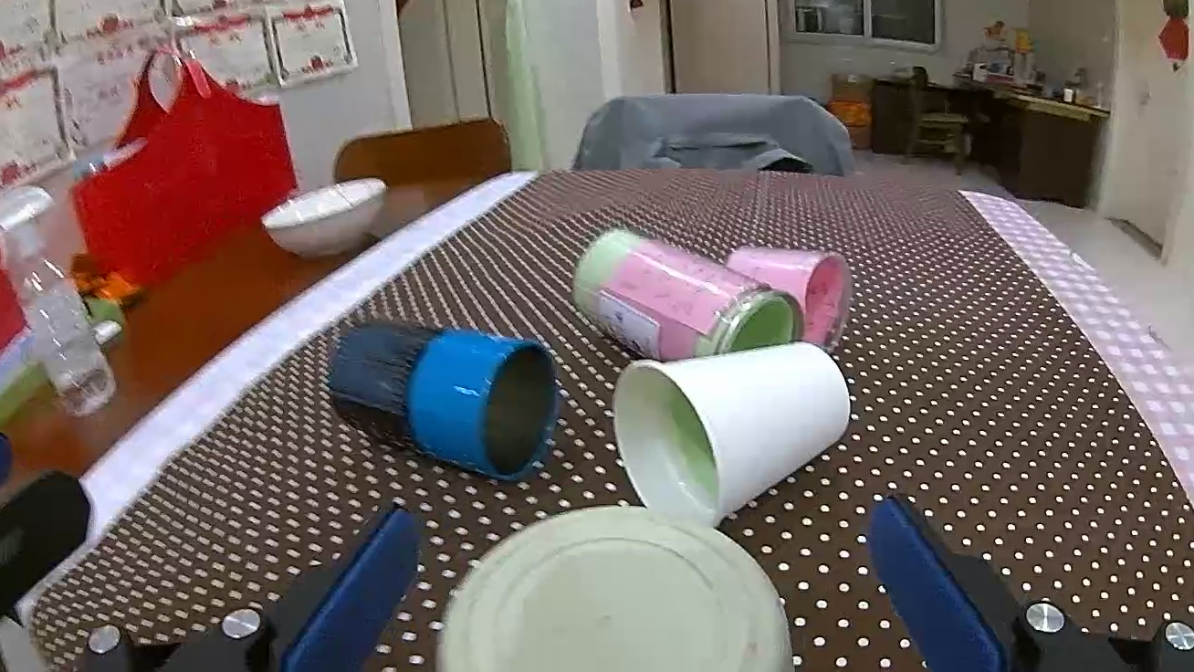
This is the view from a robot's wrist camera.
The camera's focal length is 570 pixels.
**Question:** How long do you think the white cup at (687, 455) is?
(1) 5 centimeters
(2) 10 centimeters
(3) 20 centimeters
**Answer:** 2

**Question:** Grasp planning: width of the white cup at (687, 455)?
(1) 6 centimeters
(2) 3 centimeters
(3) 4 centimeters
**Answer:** 1

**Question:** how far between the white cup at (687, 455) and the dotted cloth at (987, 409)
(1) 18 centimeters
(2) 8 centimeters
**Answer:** 1

